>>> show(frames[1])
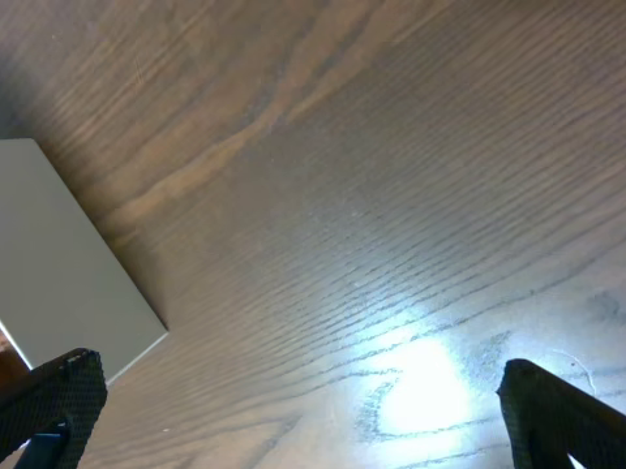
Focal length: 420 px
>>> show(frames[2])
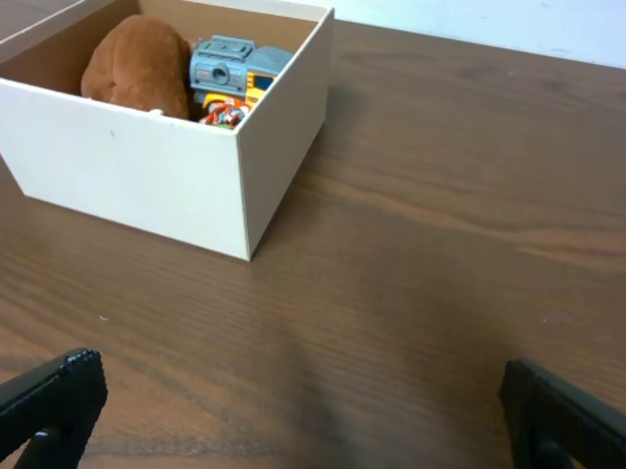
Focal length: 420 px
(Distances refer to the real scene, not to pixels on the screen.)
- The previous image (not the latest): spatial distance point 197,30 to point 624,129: 0.25 metres
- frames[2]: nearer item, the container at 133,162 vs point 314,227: The container at 133,162
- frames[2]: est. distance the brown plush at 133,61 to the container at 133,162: 0.11 metres
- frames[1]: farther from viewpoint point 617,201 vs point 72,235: Point 72,235
